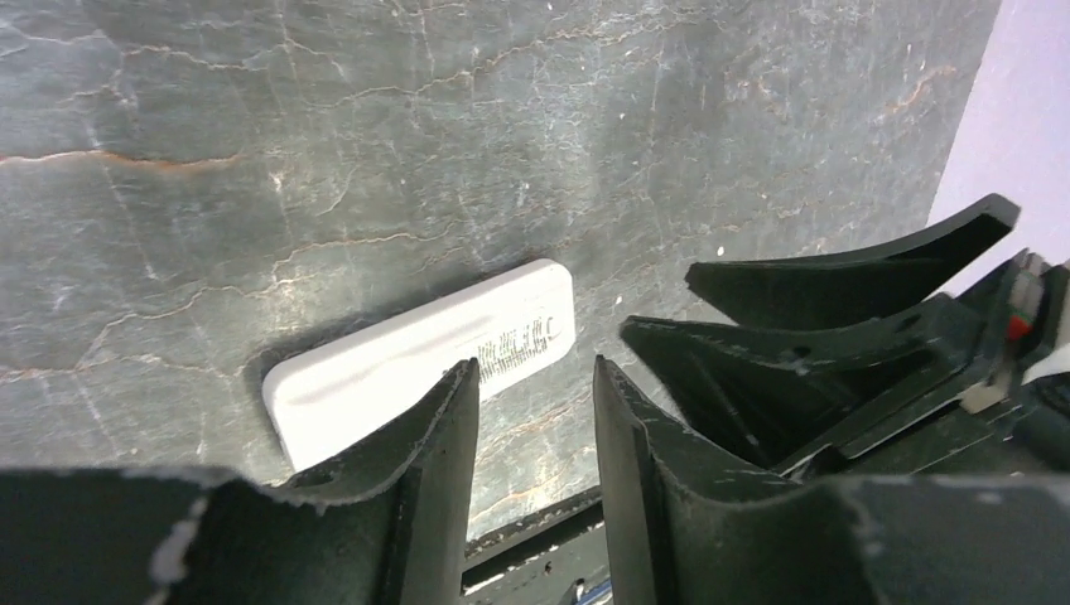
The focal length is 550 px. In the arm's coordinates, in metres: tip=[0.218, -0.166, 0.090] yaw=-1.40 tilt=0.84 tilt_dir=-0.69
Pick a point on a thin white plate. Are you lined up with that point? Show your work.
Thin white plate: pixel (340, 390)
Spot straight below the gripper: (397, 295)
Gap right in the picture ≈ -0.032 m
Gap up in the picture ≈ -0.021 m
Picture right, in the arm's axes = (cos(yaw), sin(yaw)) = (cos(-1.40), sin(-1.40)) = (0.170, -0.985)
Picture up, in the arm's axes = (-sin(yaw), cos(yaw)) = (0.985, 0.170)
Move = gap right * picture right + gap up * picture up = -0.032 * (0.170, -0.985) + (-0.021) * (0.985, 0.170) = (-0.026, 0.028) m
New position = tip + move = (0.218, -0.166) + (-0.026, 0.028) = (0.192, -0.138) m
Length of the move = sqrt((-0.026)^2 + 0.028^2) = 0.038 m
Lined up (within 0.02 m)? 0.038 >= 0.02, so no
